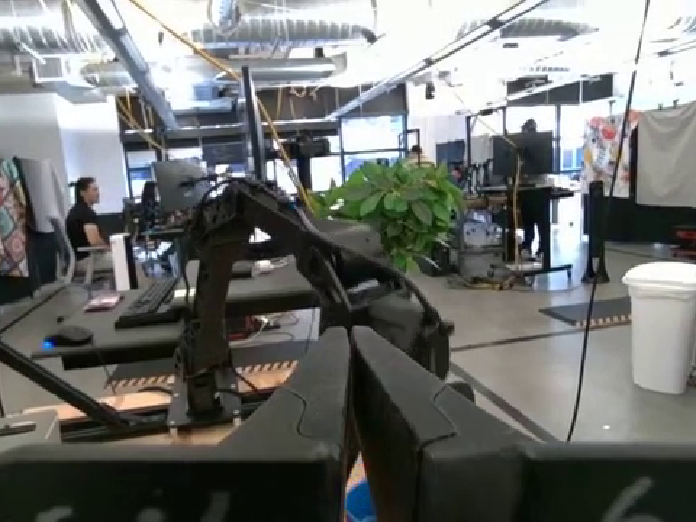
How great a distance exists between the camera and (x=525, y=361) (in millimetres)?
3063

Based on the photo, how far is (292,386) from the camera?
0.239 feet

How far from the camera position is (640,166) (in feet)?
15.455

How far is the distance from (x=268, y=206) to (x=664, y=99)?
6246 mm

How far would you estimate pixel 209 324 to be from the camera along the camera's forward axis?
0.724 metres

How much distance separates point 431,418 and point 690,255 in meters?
5.494

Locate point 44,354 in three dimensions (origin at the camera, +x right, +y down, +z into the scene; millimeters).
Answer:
(-682, 210, 982)

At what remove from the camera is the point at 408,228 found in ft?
2.177

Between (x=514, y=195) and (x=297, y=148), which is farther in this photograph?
(x=514, y=195)

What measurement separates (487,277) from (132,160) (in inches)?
168.25

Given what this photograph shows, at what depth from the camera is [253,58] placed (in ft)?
17.159

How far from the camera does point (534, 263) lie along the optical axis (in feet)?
16.529

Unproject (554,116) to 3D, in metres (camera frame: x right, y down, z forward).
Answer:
(2.368, -1.662, 5.570)

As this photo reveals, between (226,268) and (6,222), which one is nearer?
(226,268)

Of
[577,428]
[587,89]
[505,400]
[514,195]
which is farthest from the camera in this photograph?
[587,89]

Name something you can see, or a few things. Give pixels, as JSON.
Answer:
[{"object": "seated person", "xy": [84, 218]}]

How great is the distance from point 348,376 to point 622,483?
0.158 ft

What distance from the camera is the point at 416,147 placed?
5.236 meters
